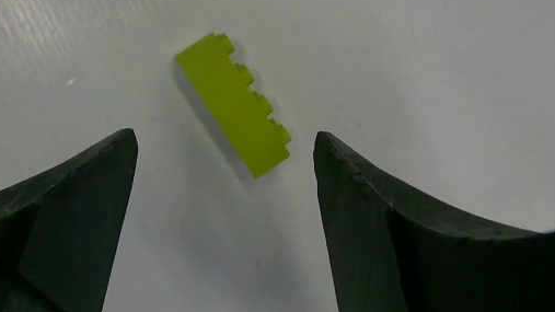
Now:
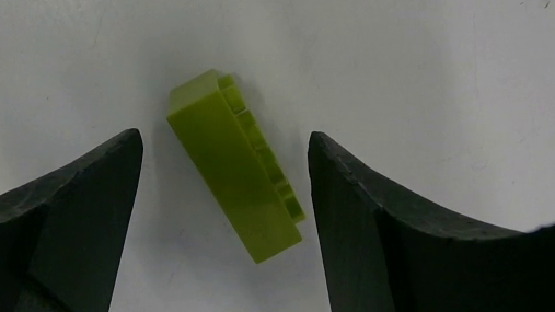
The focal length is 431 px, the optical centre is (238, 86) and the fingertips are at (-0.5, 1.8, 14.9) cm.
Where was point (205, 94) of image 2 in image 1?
[207, 50]
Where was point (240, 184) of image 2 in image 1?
[237, 111]
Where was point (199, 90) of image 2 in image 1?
[202, 47]
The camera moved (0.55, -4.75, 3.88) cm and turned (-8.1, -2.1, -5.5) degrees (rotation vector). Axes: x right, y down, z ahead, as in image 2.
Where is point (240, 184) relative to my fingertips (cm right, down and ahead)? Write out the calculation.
In image 1: (237, 111)
Lens distortion: small
Corrected for the turn = (237, 111) rotated by (8.1, 2.1, 5.5) degrees = (253, 51)
Parallax in y = 51 − 184 = -133 px
Pixels from centre = 51 − 86 = -35 px
Depth = (focal length × move down − pixels from centre × move ahead) ÷ parallax = (431 × (-4.75) − (-35) × 3.88) ÷ (-133) = (-2047.25 − (-135.8)) ÷ (-133) = -1911.45 ÷ (-133) = 14.4 cm
Right of the camera = (x − centre x) × depth ÷ focal length = (240 − 238) × 14.4 ÷ 431 = 0.1 cm
Down from the camera = (y − centre y) × depth ÷ focal length = (184 − 86) × 14.4 ÷ 431 = 3.3 cm
Offset = (right, down, depth) − fingertips = (0.1, 3.3, 14.4) − (-0.5, 1.8, 14.9) = (0.6, 1.5, -0.5) cm
Is that point where the fingertips would close? yes
